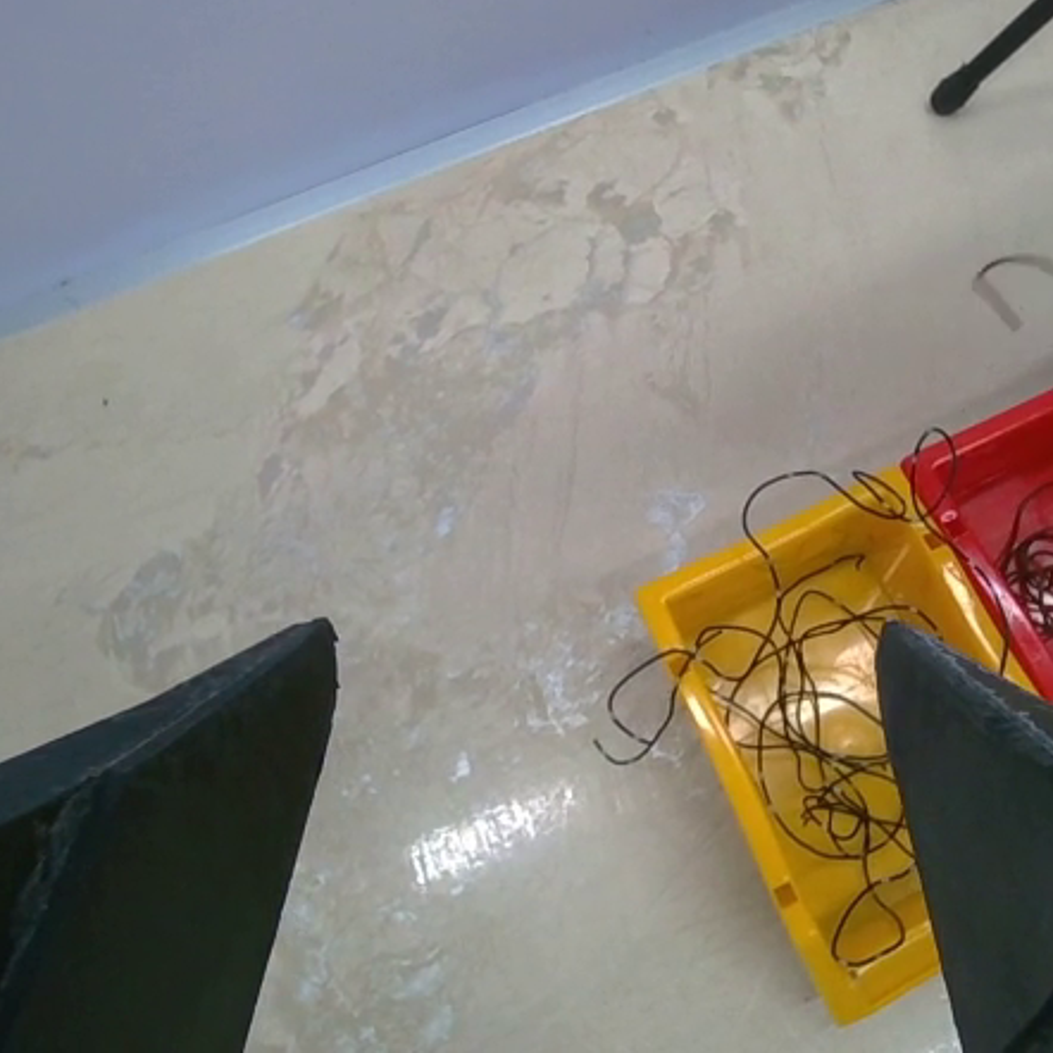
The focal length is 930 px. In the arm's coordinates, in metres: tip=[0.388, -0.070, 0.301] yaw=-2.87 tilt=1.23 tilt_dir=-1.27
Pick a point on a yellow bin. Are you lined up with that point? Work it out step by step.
Yellow bin: pixel (868, 956)
Going straight down, the gripper lands at: (682, 786)
Error right in the image ≈ 0.069 m
Error up in the image ≈ -0.065 m
Image right, in the arm's axes = (cos(yaw), sin(yaw)) = (cos(-2.87), sin(-2.87)) = (-0.963, -0.268)
Image up, in the arm's axes = (-sin(yaw), cos(yaw)) = (0.268, -0.963)
Move = error right * image right + error up * image up = 0.069 * (-0.963, -0.268) + (-0.065) * (0.268, -0.963) = (-0.084, 0.044) m
Goal = tip + move = (0.388, -0.070) + (-0.084, 0.044) = (0.304, -0.026) m
Length of the move = sqrt((-0.084)^2 + 0.044^2) = 0.095 m
Lined up (within 0.02 m)? 0.095 >= 0.02, so no
